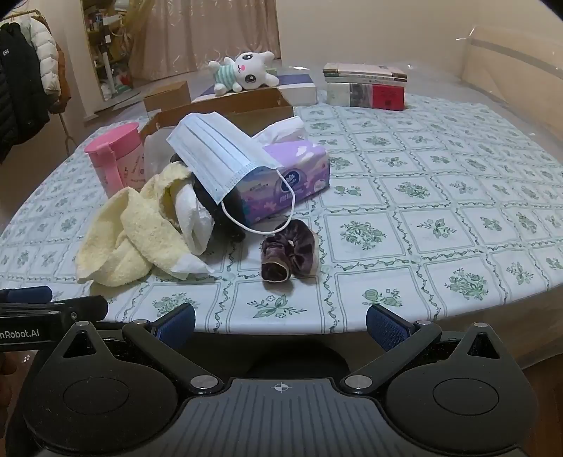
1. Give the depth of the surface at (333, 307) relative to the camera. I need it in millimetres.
It's about 232 mm away.
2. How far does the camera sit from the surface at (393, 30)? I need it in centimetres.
Approximately 106.8 cm.
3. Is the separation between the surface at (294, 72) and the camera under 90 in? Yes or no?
yes
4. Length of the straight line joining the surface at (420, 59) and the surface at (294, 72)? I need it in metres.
It comes to 0.884 m.
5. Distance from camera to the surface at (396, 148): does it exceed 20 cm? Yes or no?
yes
